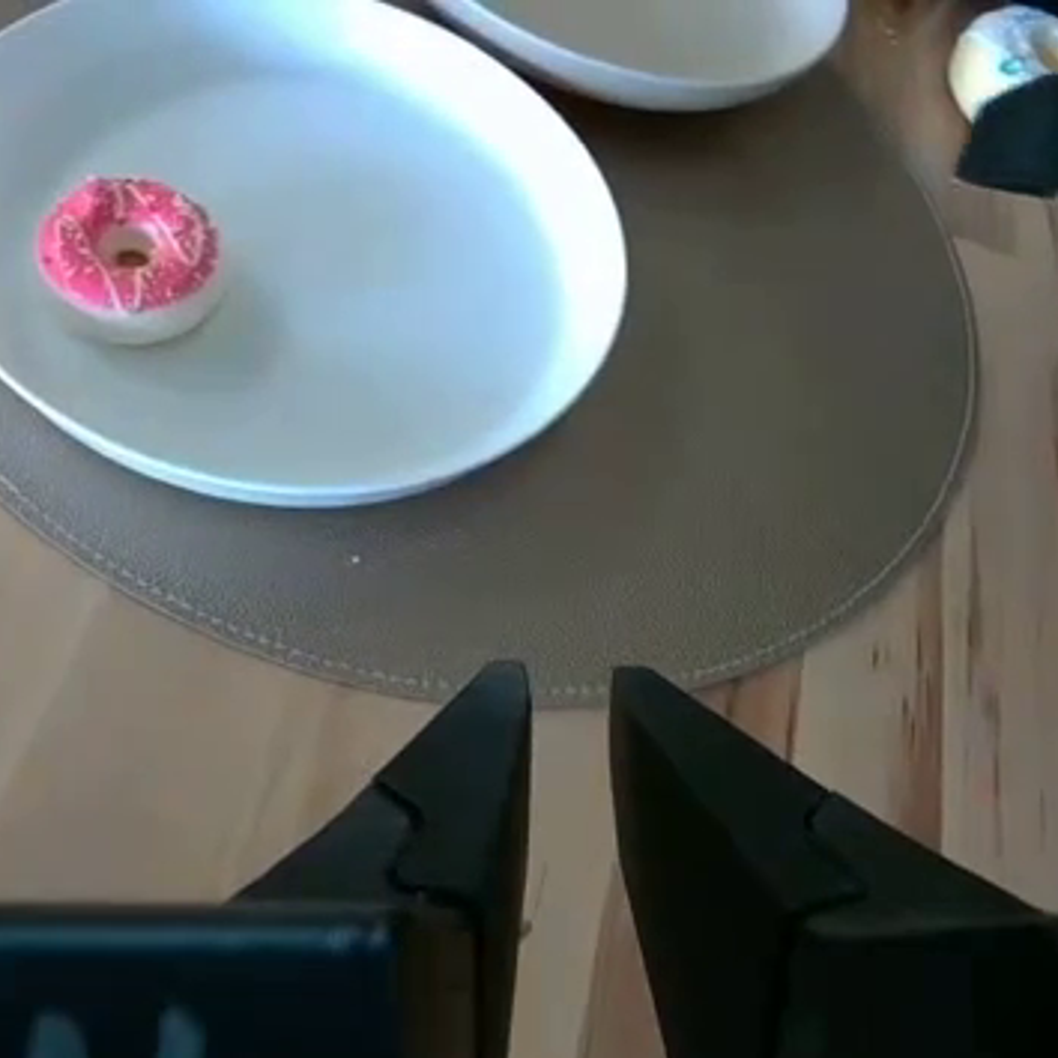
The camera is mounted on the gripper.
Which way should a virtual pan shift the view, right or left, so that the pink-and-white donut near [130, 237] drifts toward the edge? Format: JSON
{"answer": "right"}
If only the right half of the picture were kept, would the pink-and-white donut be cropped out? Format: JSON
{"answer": "yes"}
